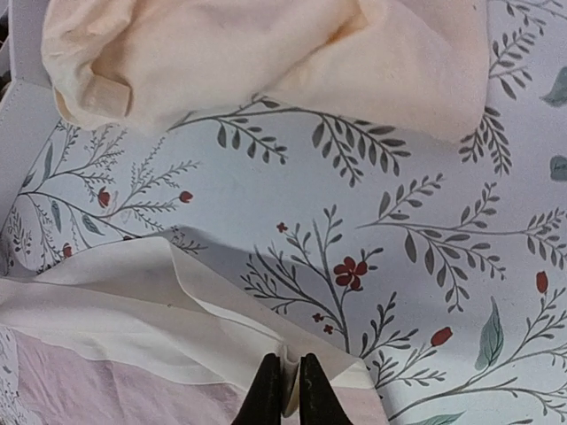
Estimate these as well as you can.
- distance gripper fingertips→the white divided organiser box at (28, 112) (cm)? Reply in plain English.
- Straight-line range from the fingertips to the white divided organiser box: 20.6 cm.
- Which way, and how far, should the hand shift sideways to be centered on the pink fabric at (72, 390) (cm)? Answer in a sentence.
- The side-to-side move that centers the gripper on the pink fabric at (72, 390) is 16.8 cm to the left.
- I need the approach-axis distance from the fingertips to the pink fabric at (72, 390). Report lengths in cm. Answer in a sentence.
- The approach-axis offset between the TCP and the pink fabric at (72, 390) is 3.0 cm.
